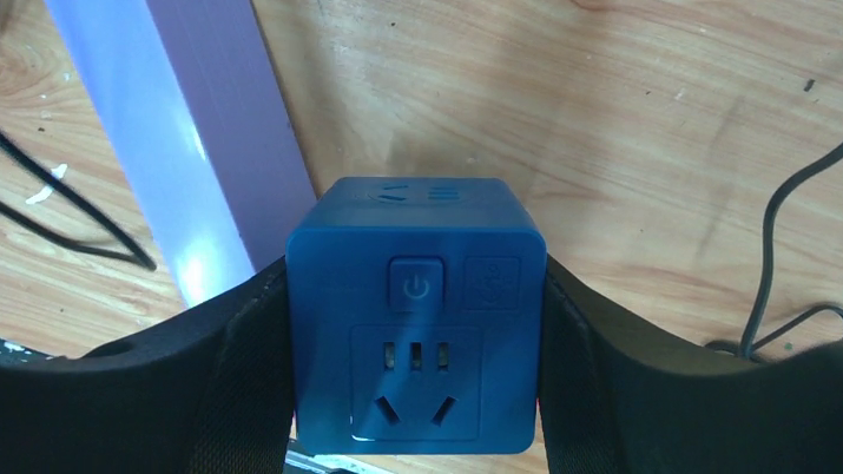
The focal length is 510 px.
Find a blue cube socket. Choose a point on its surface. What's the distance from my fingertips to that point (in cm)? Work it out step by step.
Where the fingertips would meet: pixel (420, 255), depth ≈ 14.9 cm
Blue cube socket: pixel (415, 250), depth ≈ 11.2 cm
Ahead = object depth − fingertip depth = 11.2 − 14.9 = -3.7 cm
Right of the fingertips ≈ 0.0 cm
Down from the fingertips ≈ -0.6 cm
Distance = √(ahead² + right² + down²) = √((-3.7)² + 0.0² + (-0.6)²) = 3.7 cm
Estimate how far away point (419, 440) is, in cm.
12.1
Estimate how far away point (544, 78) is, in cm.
17.3
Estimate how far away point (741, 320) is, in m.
0.20
